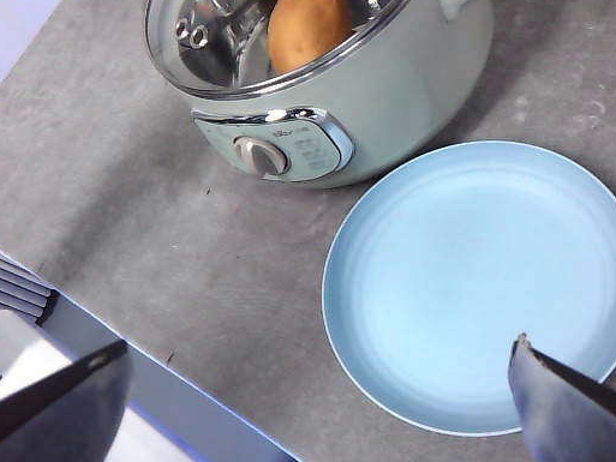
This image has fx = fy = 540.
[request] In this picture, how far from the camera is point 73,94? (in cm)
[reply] 70.6 cm
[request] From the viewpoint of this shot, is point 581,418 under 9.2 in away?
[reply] Yes
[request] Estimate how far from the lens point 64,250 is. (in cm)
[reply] 57.9 cm
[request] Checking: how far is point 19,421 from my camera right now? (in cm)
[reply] 8.9 cm
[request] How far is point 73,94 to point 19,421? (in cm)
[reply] 69.7 cm
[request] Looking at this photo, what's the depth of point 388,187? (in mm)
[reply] 406 mm
